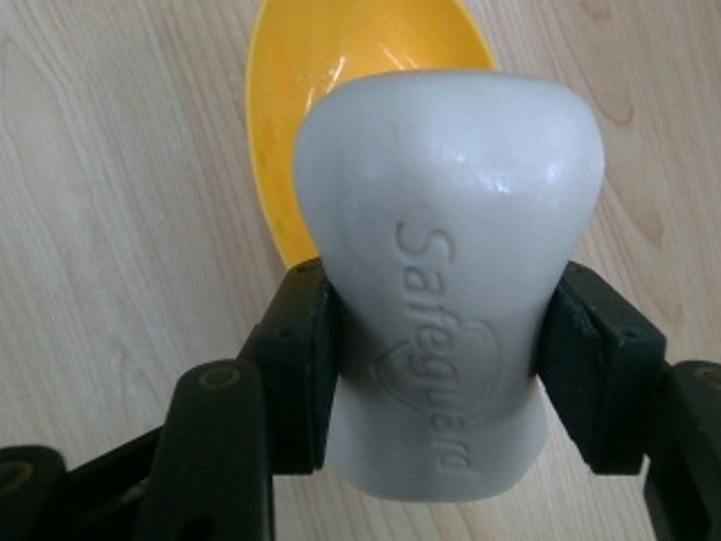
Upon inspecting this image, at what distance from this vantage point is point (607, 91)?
0.188m

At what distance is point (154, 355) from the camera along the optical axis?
0.674 ft

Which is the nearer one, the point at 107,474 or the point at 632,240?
the point at 107,474

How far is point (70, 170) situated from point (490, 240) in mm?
186

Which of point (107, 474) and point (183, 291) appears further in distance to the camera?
point (183, 291)

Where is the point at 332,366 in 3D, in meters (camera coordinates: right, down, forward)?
(-0.005, 0.017, 0.087)

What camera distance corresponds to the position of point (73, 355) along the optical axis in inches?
8.14

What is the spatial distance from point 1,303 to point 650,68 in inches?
10.86

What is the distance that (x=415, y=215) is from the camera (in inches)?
2.89

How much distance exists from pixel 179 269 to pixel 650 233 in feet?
0.631

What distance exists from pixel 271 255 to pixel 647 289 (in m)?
0.156

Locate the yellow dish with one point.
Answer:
(309, 68)

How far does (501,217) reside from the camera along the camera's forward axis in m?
0.072

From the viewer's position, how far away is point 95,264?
0.666ft

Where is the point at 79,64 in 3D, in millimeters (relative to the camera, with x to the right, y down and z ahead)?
(-107, -79, 196)

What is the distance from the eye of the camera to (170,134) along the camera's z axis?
19.7 centimetres

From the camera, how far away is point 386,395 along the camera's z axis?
89 millimetres

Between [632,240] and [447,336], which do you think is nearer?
[447,336]
